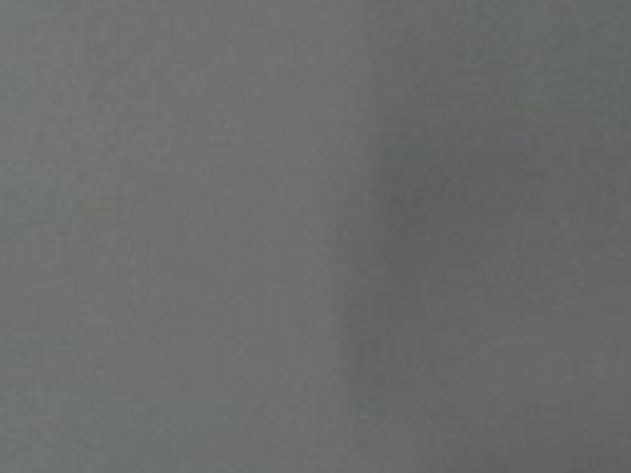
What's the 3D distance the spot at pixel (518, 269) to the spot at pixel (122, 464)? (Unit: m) 0.083 metres
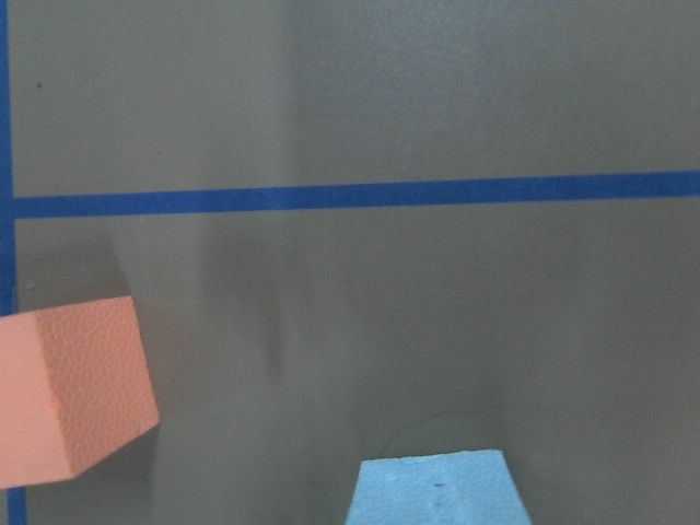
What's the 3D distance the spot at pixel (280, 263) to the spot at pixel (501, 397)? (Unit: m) 0.110 metres
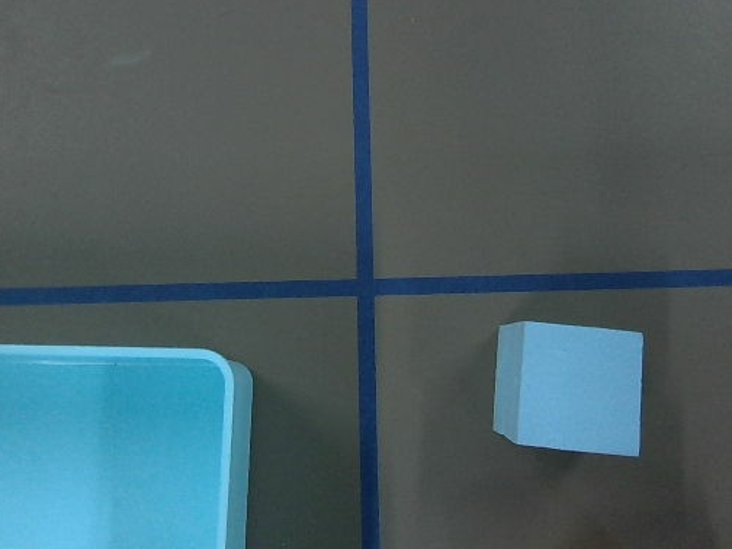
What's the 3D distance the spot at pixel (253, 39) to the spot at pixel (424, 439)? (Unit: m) 0.260 metres
